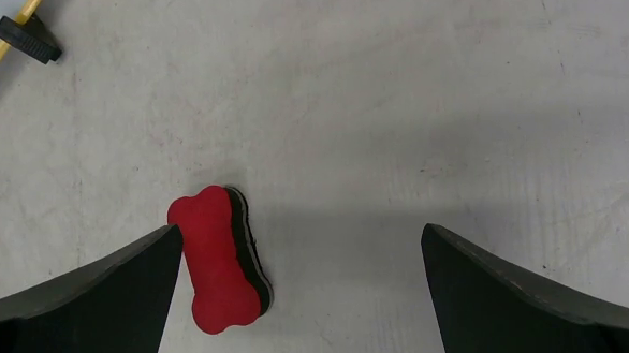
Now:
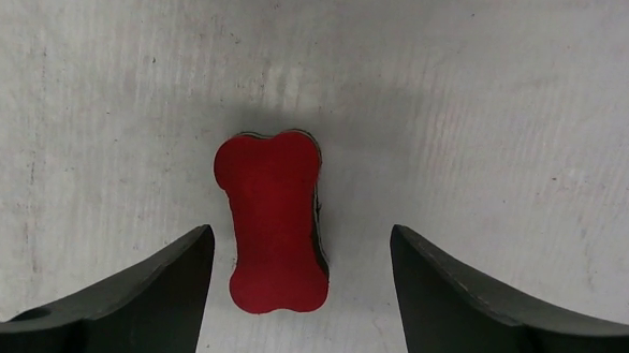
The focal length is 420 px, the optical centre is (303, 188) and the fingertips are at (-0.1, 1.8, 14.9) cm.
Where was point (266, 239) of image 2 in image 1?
[208, 269]
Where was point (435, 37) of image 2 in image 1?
[298, 97]
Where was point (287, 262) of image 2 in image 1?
[226, 284]
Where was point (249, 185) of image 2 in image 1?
[189, 229]
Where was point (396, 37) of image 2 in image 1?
[274, 106]
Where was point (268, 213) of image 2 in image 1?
[205, 247]
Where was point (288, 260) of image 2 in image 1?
[226, 282]
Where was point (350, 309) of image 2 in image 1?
[298, 325]
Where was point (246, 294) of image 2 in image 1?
[204, 318]
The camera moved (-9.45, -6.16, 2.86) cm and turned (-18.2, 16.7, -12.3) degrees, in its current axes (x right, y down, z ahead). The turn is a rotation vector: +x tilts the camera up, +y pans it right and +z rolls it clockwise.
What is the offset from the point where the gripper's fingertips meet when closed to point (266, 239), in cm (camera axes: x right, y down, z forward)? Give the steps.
Same point in image 1: (208, 269)
Lens distortion: small
Without the rotation = (208, 269) rotated by (18.2, -16.7, 12.3) degrees = (64, 97)
Shift in x = 64 − 266 = -202 px
Pixels from centre = 64 − 303 = -239 px
Depth = (focal length × move right − pixels from centre × move ahead) / shift = (420 × (-9.45) − (-239) × 2.86) / (-202) = (-3969 − (-683.54)) / (-202) = -3285.46 / (-202) = 16.3 cm
Right of the camera = (x − centre x) × depth / focal length = (266 − 303) × 16.3 / 420 = -1.4 cm
Down from the camera = (y − centre y) × depth / focal length = (239 − 188) × 16.3 / 420 = 2.0 cm
Offset = (right, down, depth) − fingertips = (-1.4, 2.0, 16.3) − (-0.1, 1.8, 14.9) = (-1.3, 0.2, 1.4) cm
Would closing now pinch that exact spot? maybe
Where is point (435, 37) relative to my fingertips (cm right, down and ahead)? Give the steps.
Same point in image 1: (298, 97)
Lens distortion: small
Without the rotation = (298, 97) rotated by (18.2, -16.7, 12.3) degrees = (202, -80)
Shift in x = 202 − 435 = -233 px
Pixels from centre = 202 − 303 = -101 px
Depth = (focal length × move right − pixels from centre × move ahead) / shift = (420 × (-9.45) − (-101) × 2.86) / (-233) = (-3969 − (-288.86)) / (-233) = -3680.14 / (-233) = 15.8 cm
Right of the camera = (x − centre x) × depth / focal length = (435 − 303) × 15.8 / 420 = 5.0 cm
Down from the camera = (y − centre y) × depth / focal length = (37 − 188) × 15.8 / 420 = -5.7 cm
Offset = (right, down, depth) − fingertips = (5.0, -5.7, 15.8) − (-0.1, 1.8, 14.9) = (5.1, -7.5, 0.9) cm
Would closing now pinch that exact spot? no
